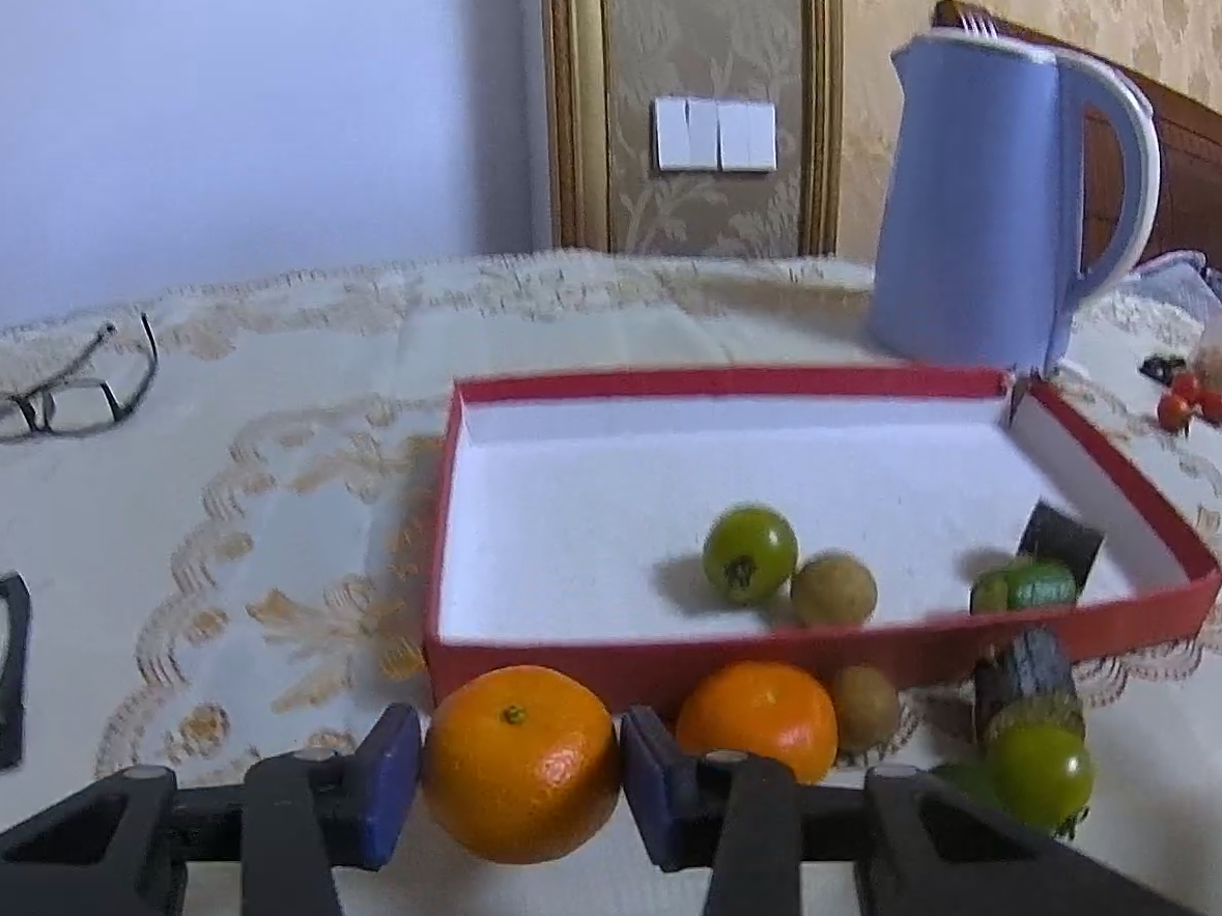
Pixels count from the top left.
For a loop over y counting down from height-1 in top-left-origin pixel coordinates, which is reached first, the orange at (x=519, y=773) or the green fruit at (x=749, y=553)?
the orange

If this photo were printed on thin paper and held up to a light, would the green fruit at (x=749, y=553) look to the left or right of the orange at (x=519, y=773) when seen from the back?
left

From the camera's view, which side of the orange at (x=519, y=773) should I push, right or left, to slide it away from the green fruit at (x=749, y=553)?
right

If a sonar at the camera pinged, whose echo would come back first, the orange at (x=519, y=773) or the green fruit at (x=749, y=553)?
the orange

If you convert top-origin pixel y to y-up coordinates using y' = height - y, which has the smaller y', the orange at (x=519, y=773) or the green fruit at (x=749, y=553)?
the orange

